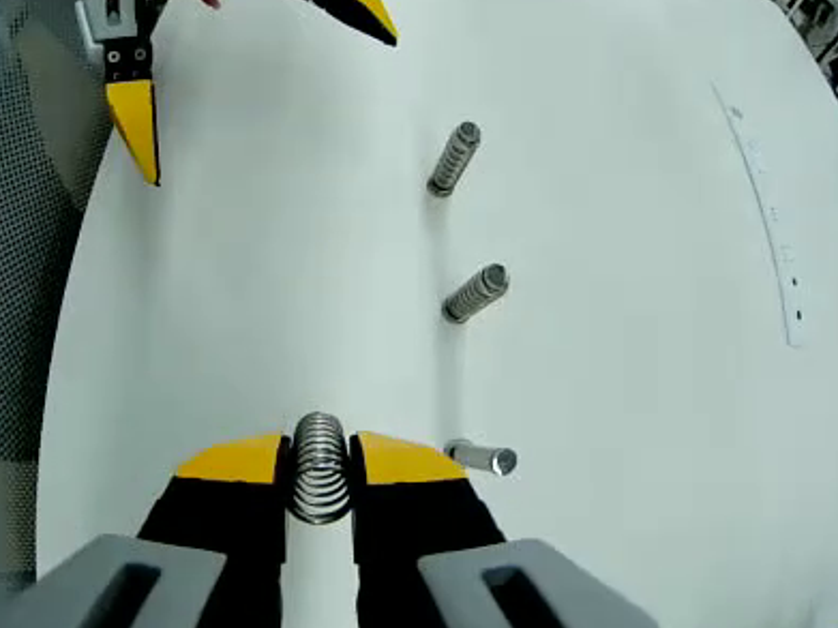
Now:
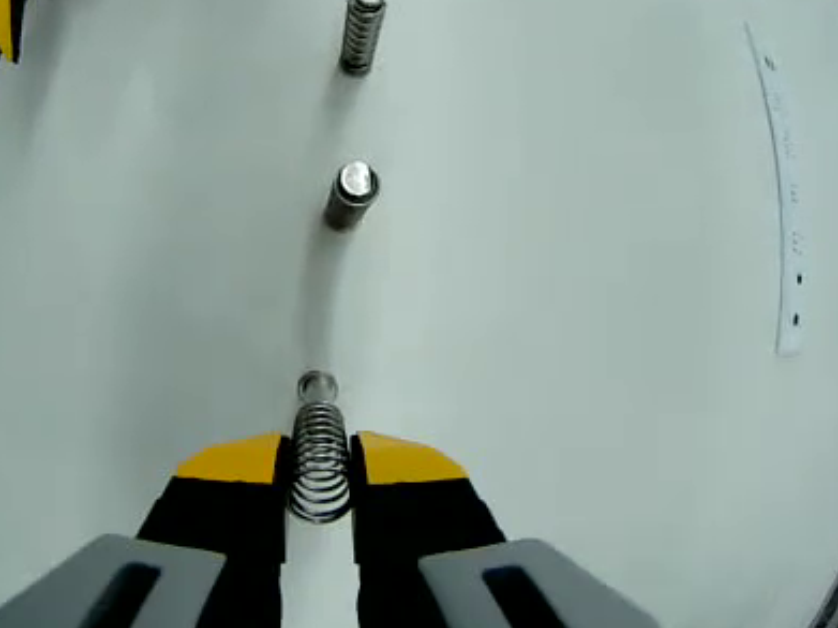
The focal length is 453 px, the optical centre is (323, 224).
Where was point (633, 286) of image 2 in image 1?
[669, 324]
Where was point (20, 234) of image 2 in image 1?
[152, 359]
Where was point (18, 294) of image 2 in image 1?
[156, 416]
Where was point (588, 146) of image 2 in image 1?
[617, 224]
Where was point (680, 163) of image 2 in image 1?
[685, 220]
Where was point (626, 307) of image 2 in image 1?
[668, 341]
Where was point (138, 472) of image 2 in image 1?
[303, 563]
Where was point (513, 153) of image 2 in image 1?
[567, 241]
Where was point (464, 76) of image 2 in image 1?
[520, 185]
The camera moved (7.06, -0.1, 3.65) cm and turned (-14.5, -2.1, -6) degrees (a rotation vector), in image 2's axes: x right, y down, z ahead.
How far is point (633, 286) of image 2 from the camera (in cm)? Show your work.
Match in image 1: (669, 324)
Lens distortion: too large to triangulate
Depth ≈ 20.4 cm
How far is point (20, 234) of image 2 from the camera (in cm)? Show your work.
Match in image 1: (152, 359)
Lens distortion: too large to triangulate
Depth ≈ 19.6 cm
